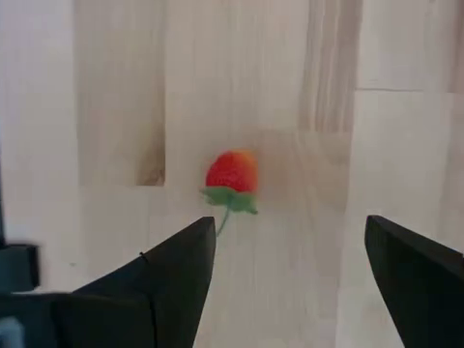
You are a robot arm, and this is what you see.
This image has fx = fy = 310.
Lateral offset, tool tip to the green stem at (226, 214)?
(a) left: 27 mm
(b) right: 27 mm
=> a
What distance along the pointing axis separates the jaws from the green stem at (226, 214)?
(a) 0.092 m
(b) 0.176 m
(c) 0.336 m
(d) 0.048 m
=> d
